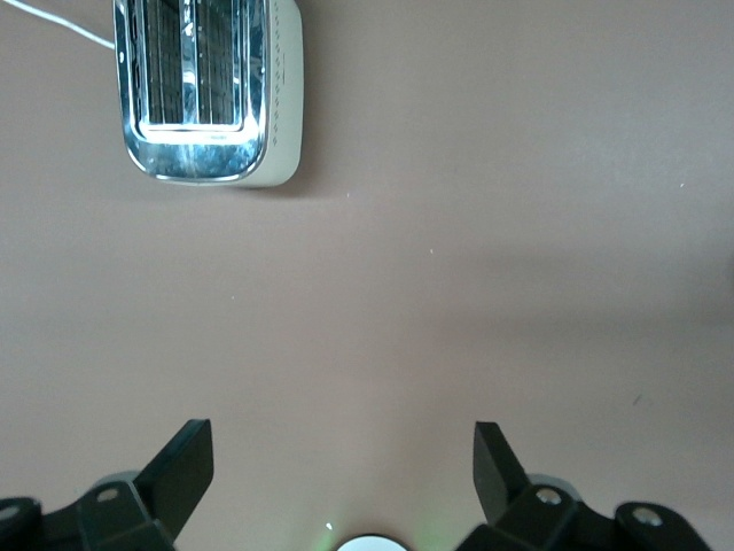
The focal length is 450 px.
What's the distance to the spot at pixel (438, 24) from the camera position? Round it.
Answer:
I'd say 57 centimetres.
Determine the distance from the spot at pixel (350, 59) to the spot at pixel (351, 280). Round it.
Answer:
Roughly 29 centimetres in a straight line.
Could you check which is nearer to the camera, the spot at pixel (414, 414) or the spot at pixel (468, 56)?
Answer:
The spot at pixel (468, 56) is closer to the camera.
How far off is the spot at pixel (24, 117) from whoever took this picture? Round it.
Answer:
Maybe 62 centimetres.
What's the distance between the spot at pixel (414, 414) and the spot at pixel (438, 24)? Round it.
Answer:
roughly 54 centimetres
Depth to the spot at pixel (351, 280), please. Round it.
Answer:
Close to 63 centimetres.
